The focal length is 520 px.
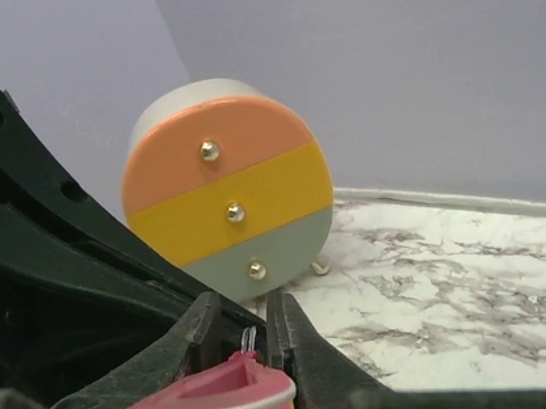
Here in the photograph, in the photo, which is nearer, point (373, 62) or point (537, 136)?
point (537, 136)

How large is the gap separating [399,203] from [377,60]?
0.200 m

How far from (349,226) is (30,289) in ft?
1.992

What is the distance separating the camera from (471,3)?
1.909 feet

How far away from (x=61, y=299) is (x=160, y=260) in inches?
1.28

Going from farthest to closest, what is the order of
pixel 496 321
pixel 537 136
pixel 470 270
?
pixel 537 136 → pixel 470 270 → pixel 496 321

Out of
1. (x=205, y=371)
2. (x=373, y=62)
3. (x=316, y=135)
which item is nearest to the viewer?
(x=205, y=371)

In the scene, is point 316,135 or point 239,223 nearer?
point 239,223

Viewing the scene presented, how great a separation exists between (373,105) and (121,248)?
0.627 m

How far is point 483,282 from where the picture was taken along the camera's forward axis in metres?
0.544

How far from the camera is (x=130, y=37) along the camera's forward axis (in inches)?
34.15

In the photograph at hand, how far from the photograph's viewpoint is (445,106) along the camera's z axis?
0.669m

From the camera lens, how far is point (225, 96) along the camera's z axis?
0.540 m

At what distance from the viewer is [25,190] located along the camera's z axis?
154mm

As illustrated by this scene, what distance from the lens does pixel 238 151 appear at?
1.800 feet

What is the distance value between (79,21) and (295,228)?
0.493 metres

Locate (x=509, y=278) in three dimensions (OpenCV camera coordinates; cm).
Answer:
(24.7, 7.8, 53.6)

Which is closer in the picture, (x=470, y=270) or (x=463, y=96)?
(x=470, y=270)

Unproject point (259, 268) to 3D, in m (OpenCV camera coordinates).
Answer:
(-0.016, 0.074, 0.594)

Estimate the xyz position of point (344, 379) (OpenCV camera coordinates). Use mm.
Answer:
(12, 28, 82)

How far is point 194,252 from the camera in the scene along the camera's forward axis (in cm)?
57.7

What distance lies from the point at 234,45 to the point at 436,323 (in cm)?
54.8

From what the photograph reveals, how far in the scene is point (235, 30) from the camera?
2.718 ft
